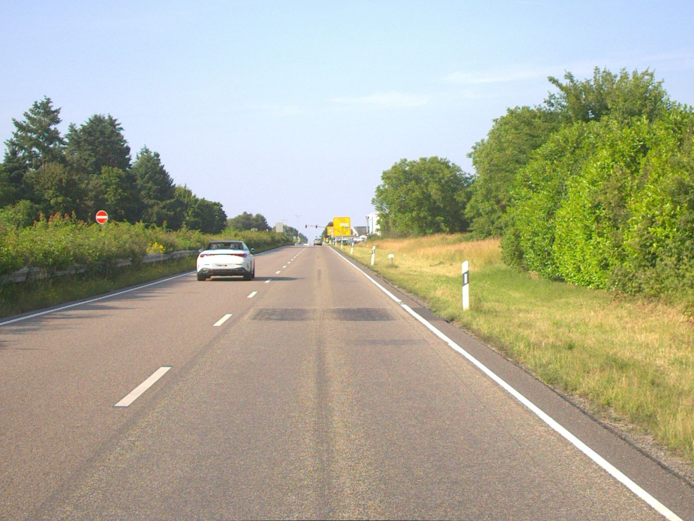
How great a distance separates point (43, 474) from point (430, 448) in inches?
116

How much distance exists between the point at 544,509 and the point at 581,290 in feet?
101

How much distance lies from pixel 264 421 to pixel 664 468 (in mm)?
3692

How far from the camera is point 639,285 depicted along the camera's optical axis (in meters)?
32.4

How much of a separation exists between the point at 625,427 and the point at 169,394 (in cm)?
432

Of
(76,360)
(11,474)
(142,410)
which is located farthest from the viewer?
(76,360)

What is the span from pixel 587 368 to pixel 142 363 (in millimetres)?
5238

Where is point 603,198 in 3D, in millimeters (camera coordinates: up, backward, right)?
(1478, -35660, 6162)

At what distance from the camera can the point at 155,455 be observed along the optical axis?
10435 millimetres

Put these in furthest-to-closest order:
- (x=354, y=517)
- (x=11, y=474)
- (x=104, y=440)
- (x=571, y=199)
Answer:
(x=571, y=199) > (x=104, y=440) > (x=11, y=474) > (x=354, y=517)

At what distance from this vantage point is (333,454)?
10485 millimetres

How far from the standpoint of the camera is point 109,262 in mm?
39701

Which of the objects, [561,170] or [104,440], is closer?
[104,440]

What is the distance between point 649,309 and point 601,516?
23.1 meters

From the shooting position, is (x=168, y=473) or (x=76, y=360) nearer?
(x=168, y=473)

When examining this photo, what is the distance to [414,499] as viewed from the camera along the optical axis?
8577 millimetres

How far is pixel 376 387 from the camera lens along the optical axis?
15.2 metres

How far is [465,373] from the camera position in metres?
16.8

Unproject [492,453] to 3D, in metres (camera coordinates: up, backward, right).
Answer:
(-1.35, -10.45, 1.02)

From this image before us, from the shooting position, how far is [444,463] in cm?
1002

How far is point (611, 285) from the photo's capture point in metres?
39.6

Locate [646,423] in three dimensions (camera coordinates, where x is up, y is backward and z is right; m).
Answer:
(-1.39, -12.83, 2.58)

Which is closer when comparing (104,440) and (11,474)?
(11,474)
